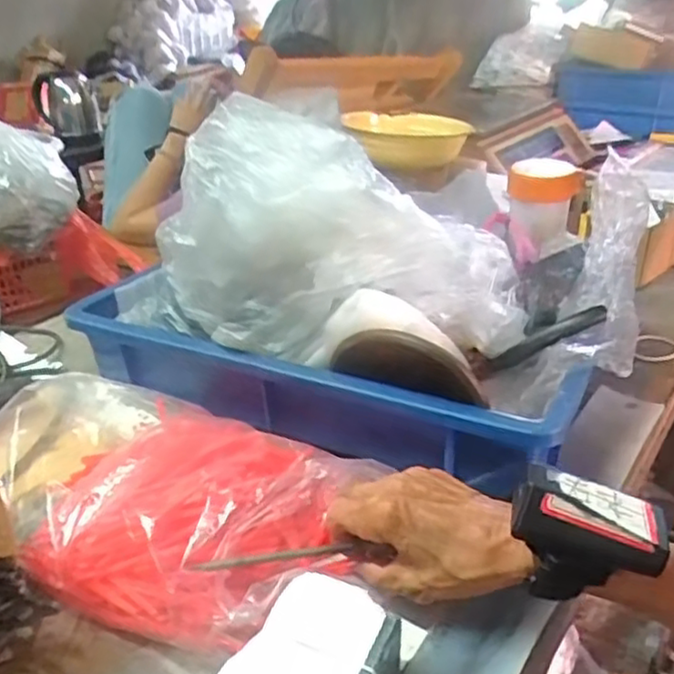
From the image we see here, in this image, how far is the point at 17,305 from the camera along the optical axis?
0.985 m

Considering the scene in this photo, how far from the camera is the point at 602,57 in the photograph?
134.5 cm

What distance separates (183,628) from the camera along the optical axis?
37.9 cm

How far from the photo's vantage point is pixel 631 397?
0.577 metres

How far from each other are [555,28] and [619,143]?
30.1 cm

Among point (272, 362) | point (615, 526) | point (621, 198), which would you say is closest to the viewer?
point (615, 526)

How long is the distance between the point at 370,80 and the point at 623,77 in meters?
0.502

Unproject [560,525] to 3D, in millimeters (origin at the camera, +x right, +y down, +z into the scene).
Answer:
(102, 86, 313)

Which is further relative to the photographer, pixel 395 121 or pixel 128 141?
pixel 128 141

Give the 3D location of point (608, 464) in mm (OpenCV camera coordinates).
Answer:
(200, 94, 506)

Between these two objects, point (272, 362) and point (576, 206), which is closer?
point (272, 362)

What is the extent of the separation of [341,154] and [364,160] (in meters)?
0.016

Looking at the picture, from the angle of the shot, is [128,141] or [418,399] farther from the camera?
[128,141]

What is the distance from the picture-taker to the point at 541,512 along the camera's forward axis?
31.3cm

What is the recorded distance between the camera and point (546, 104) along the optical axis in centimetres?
131.4

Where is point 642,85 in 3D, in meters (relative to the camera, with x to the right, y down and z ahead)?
(0.585, -0.482, 1.316)

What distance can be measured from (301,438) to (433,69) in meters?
0.891

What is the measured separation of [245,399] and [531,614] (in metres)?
0.264

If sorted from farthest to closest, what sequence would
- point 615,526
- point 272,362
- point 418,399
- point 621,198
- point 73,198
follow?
point 73,198
point 621,198
point 272,362
point 418,399
point 615,526

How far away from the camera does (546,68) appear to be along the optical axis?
4.554 feet

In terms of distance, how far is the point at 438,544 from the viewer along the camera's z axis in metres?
0.355

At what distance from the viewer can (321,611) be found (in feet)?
1.128

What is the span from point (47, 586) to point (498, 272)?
0.407m
